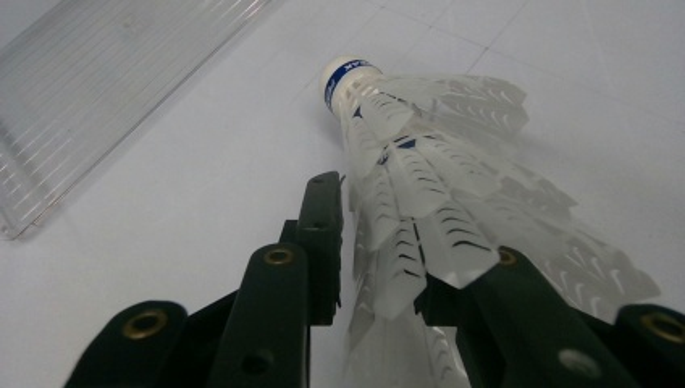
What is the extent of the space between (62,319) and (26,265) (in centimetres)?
3.8

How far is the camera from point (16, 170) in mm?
193

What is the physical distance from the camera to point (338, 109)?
0.435ft

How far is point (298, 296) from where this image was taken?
0.060 meters

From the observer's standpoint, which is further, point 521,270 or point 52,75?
point 52,75

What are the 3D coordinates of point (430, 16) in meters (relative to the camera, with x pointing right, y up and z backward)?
(0.044, 0.088, -0.174)

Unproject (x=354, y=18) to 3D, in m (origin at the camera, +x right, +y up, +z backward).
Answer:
(0.007, 0.093, -0.185)

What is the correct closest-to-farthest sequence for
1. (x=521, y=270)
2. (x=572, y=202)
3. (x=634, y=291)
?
(x=521, y=270), (x=634, y=291), (x=572, y=202)

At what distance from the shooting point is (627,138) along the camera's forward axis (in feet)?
0.425

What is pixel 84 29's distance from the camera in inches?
9.18

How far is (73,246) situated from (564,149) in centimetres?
21.8

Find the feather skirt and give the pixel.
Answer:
[420, 186]

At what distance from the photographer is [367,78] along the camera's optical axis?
126 mm

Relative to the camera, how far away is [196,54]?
19.9cm

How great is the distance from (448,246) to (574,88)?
0.114 metres

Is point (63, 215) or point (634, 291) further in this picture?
point (63, 215)

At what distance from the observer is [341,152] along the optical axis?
0.153m

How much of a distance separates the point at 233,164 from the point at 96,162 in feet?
0.263
